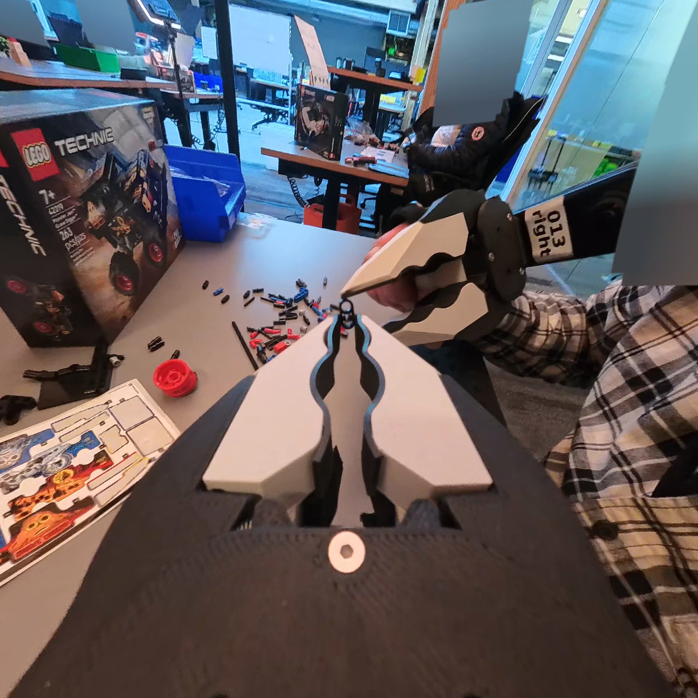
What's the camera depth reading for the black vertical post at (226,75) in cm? 116.0 centimeters
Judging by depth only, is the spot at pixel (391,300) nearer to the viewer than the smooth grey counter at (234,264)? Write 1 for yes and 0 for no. 1
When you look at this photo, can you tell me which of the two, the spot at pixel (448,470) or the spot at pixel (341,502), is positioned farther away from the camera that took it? the spot at pixel (341,502)
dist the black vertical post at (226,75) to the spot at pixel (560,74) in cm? 359.9 centimeters
